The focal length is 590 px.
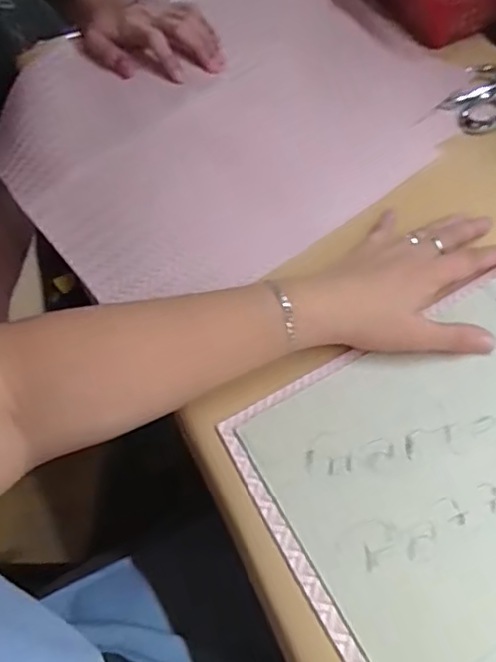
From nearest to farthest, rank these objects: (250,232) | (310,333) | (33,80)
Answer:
(310,333)
(250,232)
(33,80)

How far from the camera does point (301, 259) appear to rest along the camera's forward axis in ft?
1.469

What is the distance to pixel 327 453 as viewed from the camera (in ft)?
1.234

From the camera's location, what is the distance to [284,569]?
34.6 cm

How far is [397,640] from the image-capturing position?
1.046ft

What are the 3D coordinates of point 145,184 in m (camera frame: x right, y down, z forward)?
(-0.086, -0.125, 0.513)

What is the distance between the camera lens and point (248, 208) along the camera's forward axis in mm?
497

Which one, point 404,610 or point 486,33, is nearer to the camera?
point 404,610

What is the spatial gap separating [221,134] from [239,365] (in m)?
0.242

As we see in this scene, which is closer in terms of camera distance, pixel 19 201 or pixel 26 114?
pixel 19 201

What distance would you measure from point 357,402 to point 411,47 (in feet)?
1.259

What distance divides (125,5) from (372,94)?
0.265 meters

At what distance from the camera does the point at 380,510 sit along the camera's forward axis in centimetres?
35.4

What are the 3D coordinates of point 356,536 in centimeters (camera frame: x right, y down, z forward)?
(6.5, 12.2, 34.9)

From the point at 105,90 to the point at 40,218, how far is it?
0.539 feet

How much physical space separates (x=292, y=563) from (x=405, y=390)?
0.131 metres

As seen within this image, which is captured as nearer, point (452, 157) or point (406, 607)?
point (406, 607)

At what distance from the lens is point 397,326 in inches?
15.49

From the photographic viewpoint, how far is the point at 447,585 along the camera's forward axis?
32.7 centimetres

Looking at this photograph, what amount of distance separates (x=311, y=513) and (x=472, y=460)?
0.107 metres

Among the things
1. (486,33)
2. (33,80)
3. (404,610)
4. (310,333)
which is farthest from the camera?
(33,80)

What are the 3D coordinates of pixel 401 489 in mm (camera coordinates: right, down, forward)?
(95, 97, 359)

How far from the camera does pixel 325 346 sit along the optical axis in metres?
0.414
